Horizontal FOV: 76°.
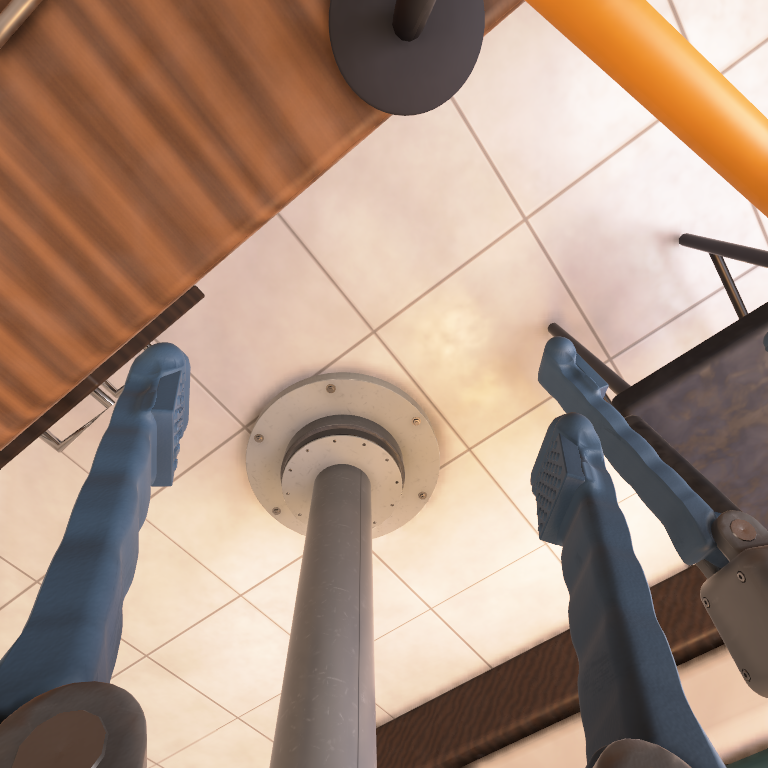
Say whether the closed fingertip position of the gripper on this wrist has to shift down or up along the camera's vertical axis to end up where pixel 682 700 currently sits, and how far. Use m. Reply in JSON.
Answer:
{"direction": "down", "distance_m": 0.041}

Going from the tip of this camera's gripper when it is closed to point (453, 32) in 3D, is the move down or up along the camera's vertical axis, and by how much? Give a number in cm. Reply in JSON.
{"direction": "up", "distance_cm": 27.7}

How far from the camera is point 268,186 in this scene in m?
0.424

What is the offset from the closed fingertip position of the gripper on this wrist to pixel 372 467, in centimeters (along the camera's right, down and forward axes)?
(-2.5, 20.2, 108.3)

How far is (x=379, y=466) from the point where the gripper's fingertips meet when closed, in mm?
1101

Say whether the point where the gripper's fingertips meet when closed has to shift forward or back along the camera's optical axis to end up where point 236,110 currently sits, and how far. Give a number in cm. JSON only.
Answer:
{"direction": "forward", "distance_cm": 22.3}

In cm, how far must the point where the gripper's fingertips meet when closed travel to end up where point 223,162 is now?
33.7

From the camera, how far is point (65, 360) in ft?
1.580

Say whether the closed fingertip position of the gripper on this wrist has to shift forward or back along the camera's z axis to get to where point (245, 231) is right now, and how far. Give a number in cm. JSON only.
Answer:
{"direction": "forward", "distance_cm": 26.4}

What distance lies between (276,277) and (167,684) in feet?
5.118

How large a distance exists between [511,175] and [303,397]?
2.394ft

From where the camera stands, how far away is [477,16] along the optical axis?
0.372 metres

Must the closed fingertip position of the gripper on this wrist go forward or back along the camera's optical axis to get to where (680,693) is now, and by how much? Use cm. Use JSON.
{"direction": "back", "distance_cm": 9.3}

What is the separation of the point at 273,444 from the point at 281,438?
0.029m

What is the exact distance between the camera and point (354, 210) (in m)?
1.133

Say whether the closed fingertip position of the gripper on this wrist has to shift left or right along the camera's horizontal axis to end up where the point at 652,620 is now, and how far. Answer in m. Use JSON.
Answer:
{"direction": "right", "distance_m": 0.059}

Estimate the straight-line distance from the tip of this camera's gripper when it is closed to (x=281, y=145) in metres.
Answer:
0.326

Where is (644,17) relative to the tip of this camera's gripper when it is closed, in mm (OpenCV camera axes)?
(105, -153, 13)

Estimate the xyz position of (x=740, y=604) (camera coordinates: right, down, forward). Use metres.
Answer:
(0.135, 0.084, 0.186)

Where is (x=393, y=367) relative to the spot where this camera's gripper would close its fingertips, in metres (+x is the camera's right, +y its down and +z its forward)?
(0.030, -0.056, 1.122)
